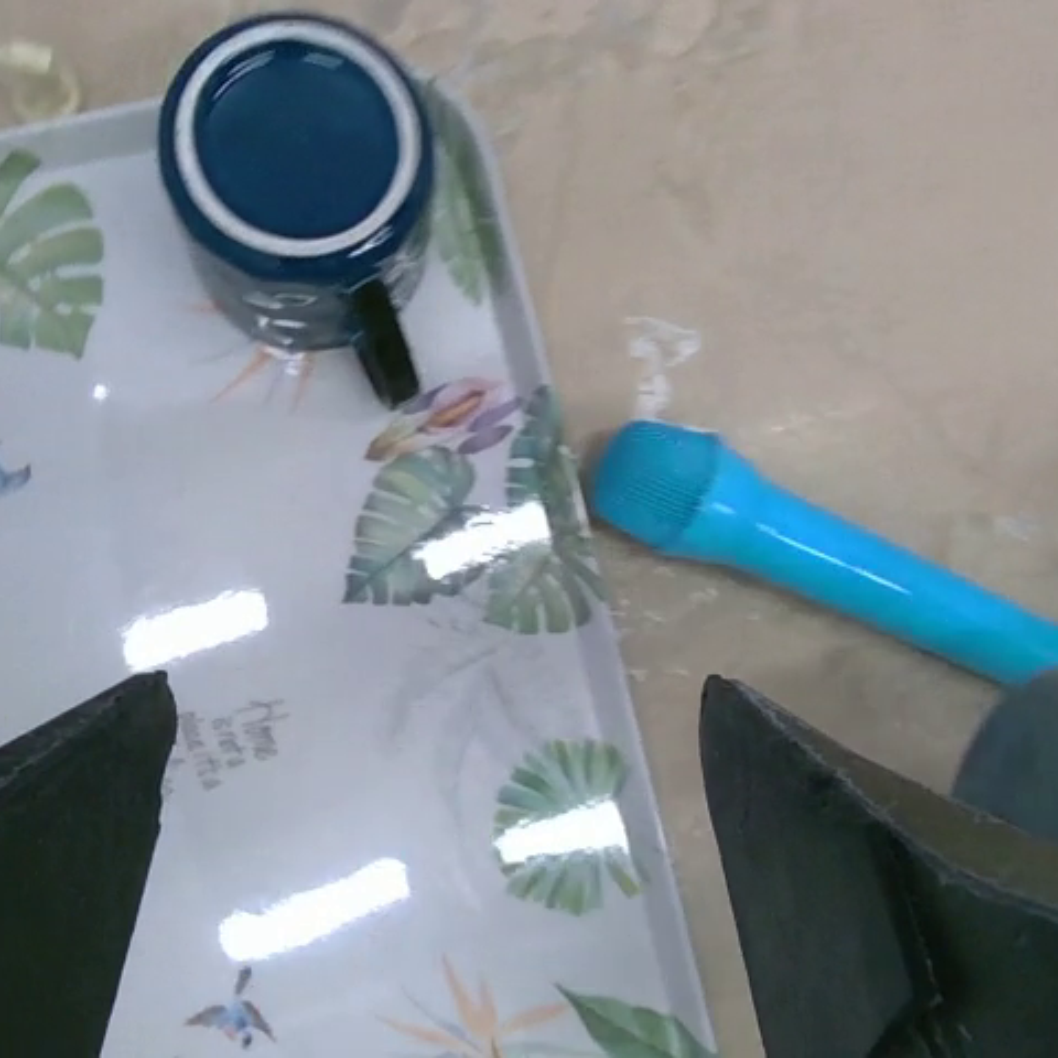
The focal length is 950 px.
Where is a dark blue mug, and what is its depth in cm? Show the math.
Pixel: (294, 115)
Edge pixels: (168, 195), (428, 215)
Size in the image = √((428 − 168)² + (215 − 195)²) = 261 px
Real size ≈ 7.5 cm
Distance from the camera = focal length × real size / size in the image = 950 × 7.5 / 261 = 27.3 cm
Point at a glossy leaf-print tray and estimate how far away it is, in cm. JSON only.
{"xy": [27, 494], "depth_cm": 34.5}
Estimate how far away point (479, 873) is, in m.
0.37
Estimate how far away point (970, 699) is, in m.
0.40
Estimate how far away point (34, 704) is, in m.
0.34
